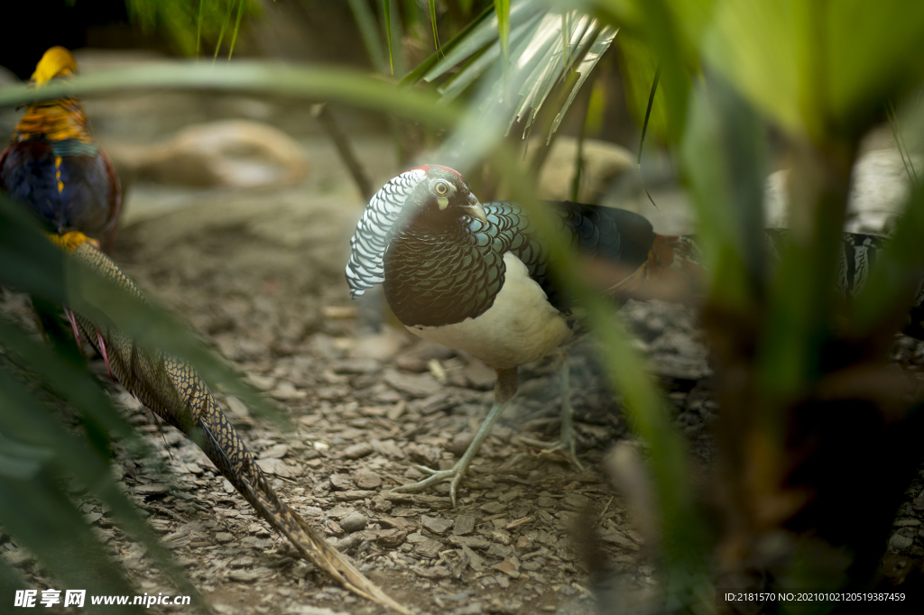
What would the flat rock at (412,383) measure tip to tip?
Answer: around 3.8 centimeters
Depth estimate for the flat rock at (412,383), please.
Answer: around 51.2 centimeters
